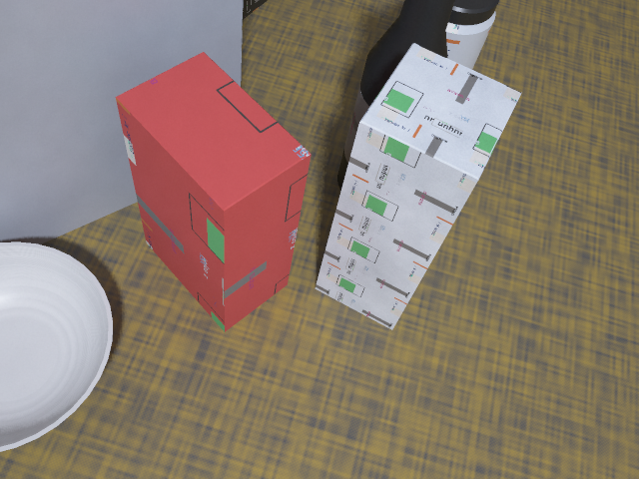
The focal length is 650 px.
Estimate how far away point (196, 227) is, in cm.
39.4
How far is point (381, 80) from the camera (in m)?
0.442
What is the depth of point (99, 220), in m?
0.522
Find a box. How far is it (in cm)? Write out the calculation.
Position in the image: (409, 180)
Endpoints: (349, 157), (458, 212)
Size in the image = sqrt((458 - 349)^2 + (212 - 157)^2) = 122 px
Actual size ≈ 6.8 cm
Depth = focal length * actual size / size in the image = 650 * 6.8 / 122 = 36.2 cm
